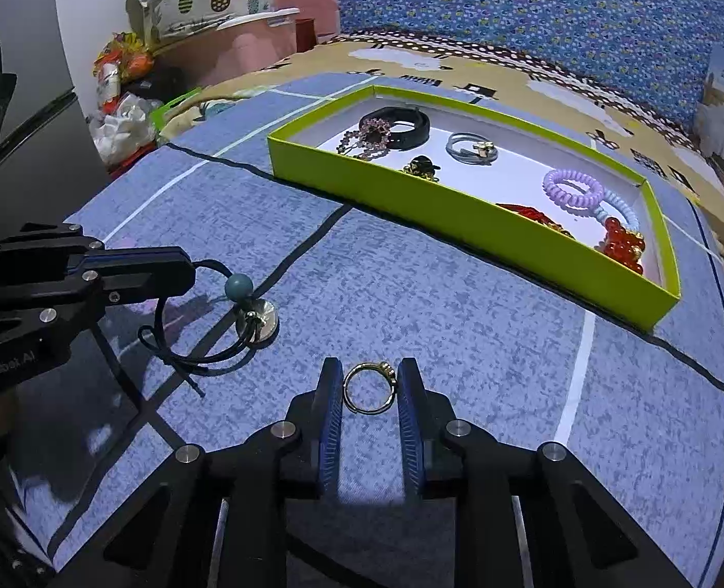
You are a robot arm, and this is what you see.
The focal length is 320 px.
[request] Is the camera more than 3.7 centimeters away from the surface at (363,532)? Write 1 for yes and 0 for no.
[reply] 1
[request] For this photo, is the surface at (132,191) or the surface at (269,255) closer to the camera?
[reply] The surface at (269,255)
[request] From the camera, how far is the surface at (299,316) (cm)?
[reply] Approximately 14.4 centimeters
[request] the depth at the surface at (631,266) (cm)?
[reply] Approximately 14.2 centimeters
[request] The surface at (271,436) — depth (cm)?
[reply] Approximately 7.5 centimeters
